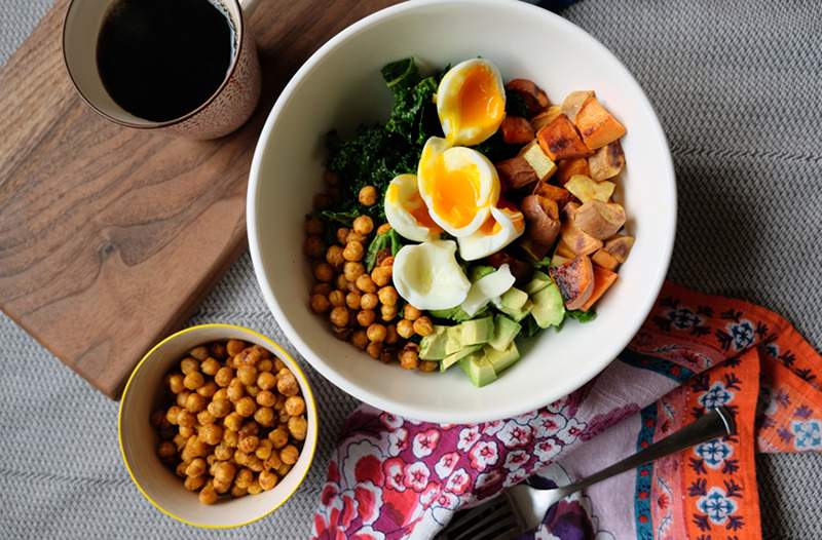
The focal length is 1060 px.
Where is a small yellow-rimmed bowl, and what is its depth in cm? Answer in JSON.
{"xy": [149, 439], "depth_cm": 68.9}
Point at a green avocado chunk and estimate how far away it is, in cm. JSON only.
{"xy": [548, 306], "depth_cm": 59.2}
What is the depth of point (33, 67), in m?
0.653
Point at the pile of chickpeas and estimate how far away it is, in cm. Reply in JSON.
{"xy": [364, 291], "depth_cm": 62.3}
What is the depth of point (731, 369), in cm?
68.2
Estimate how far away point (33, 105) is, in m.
0.655
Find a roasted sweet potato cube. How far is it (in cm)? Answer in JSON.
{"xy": [562, 140], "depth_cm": 58.6}
